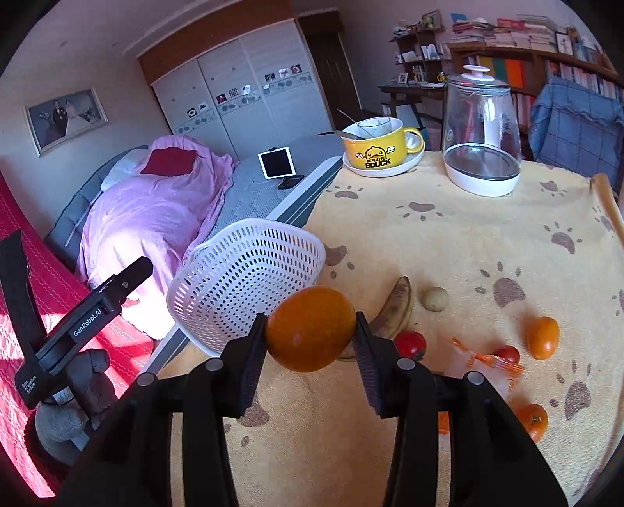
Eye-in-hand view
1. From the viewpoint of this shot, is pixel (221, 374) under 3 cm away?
no
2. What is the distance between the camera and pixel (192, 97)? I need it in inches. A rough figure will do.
around 107 in
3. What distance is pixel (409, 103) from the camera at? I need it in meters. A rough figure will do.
around 2.31 m
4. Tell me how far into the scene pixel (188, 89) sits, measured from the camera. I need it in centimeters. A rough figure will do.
around 261 cm
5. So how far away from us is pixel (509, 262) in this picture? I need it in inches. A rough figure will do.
around 9 in
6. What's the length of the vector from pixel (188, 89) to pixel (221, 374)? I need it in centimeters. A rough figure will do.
around 403 cm
